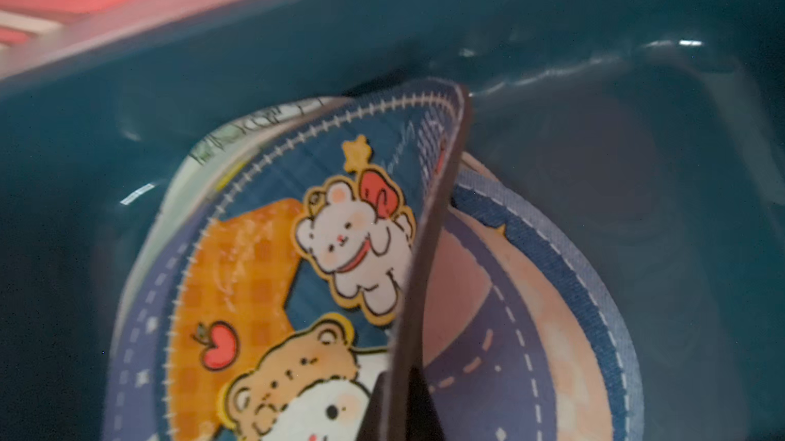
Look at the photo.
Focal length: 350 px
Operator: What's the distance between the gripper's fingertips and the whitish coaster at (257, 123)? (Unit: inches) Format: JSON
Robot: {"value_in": 4.7}
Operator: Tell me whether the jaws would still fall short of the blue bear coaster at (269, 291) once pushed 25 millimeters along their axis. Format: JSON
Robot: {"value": true}
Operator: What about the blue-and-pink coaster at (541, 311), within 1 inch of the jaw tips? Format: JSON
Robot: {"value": false}
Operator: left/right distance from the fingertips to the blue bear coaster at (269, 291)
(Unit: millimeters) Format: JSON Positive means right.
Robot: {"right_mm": -52}
